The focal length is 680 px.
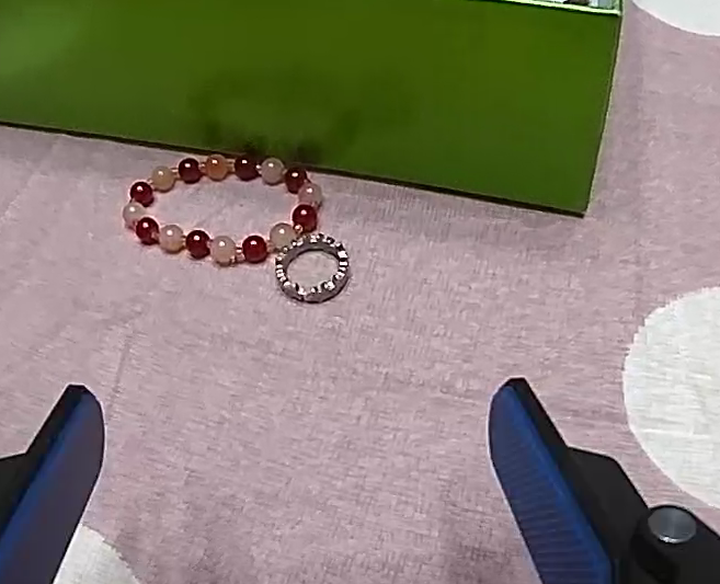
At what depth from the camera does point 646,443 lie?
0.16 meters

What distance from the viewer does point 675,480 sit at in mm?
154

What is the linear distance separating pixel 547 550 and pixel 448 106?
127 millimetres

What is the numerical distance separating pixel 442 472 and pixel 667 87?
172 mm

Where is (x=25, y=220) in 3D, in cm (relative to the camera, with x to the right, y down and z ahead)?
(-12.3, -2.4, 22.7)

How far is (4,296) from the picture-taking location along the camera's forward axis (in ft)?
0.68

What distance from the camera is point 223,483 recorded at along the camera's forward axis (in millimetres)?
167

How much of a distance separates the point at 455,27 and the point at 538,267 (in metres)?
0.07

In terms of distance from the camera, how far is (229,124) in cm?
21.6

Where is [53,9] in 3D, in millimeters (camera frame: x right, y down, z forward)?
(-101, -92, 192)

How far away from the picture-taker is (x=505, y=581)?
0.15m

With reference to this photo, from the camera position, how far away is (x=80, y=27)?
197 millimetres

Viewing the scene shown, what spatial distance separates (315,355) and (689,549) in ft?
0.41

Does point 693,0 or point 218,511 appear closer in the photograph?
point 218,511

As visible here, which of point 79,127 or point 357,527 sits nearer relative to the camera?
point 357,527

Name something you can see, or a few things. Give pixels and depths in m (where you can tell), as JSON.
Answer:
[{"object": "pink cloth", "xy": [420, 340], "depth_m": 0.185}, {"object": "silver ring", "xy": [312, 271]}, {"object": "green box", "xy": [266, 77], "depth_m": 0.193}]

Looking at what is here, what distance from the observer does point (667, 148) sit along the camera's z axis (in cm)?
21.6

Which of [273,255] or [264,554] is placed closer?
[264,554]
